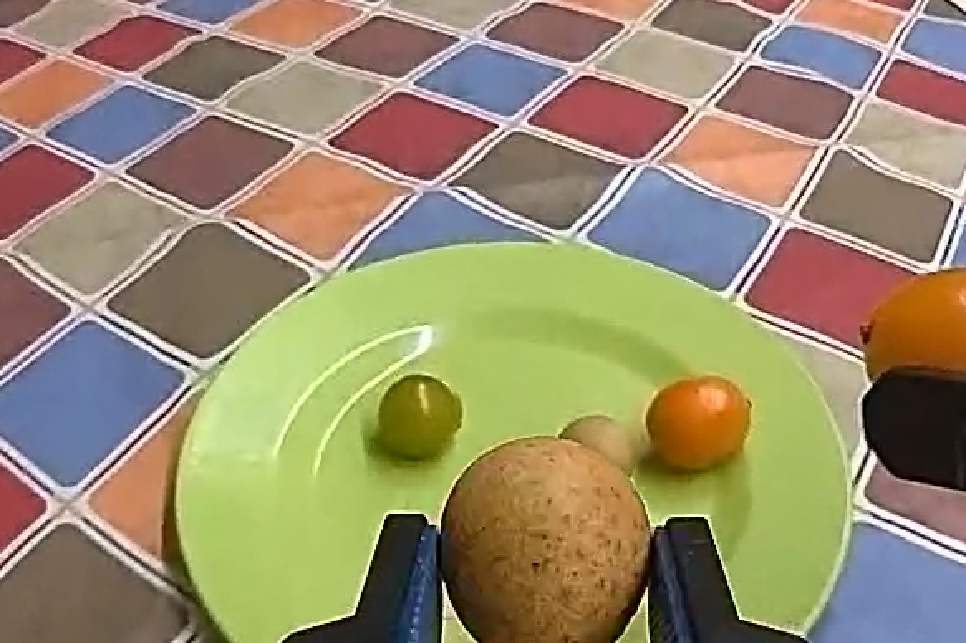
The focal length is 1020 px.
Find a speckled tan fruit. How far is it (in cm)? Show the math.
Location: (549, 555)
Edge pixels: (445, 553), (648, 542)
Size in pixels = √((648 - 445)² + (553 - 542)²) = 203 px
True size ≈ 2.4 cm
Distance = focal length · true size / size in pixels = 1020 · 2.4 / 203 = 12.1 cm
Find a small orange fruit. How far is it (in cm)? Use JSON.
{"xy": [701, 423], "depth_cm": 33.5}
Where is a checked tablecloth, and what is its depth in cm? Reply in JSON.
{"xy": [159, 125], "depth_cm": 53.2}
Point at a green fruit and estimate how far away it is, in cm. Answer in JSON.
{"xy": [420, 418], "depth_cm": 34.1}
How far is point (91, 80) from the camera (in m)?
0.578
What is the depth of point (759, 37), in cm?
63.7
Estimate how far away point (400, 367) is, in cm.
38.1
